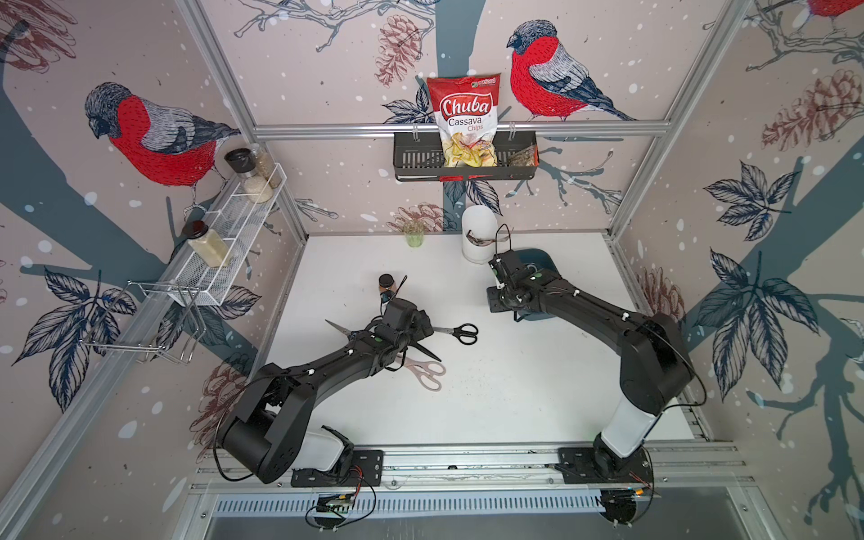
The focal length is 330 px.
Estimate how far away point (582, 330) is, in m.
0.580
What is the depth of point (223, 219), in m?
0.788
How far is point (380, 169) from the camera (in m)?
1.089
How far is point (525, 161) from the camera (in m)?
0.894
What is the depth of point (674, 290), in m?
0.960
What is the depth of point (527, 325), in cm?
98.6
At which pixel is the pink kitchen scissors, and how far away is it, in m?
(426, 372), 0.894 m
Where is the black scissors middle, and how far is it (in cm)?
(466, 332), 96.5 cm
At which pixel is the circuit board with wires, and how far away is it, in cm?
(362, 502), 71.1 cm
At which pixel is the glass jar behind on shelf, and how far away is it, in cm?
(272, 176), 88.0 cm
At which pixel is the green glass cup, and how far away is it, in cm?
(414, 240), 114.7 cm
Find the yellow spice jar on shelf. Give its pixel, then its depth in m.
(209, 245), 0.675 m
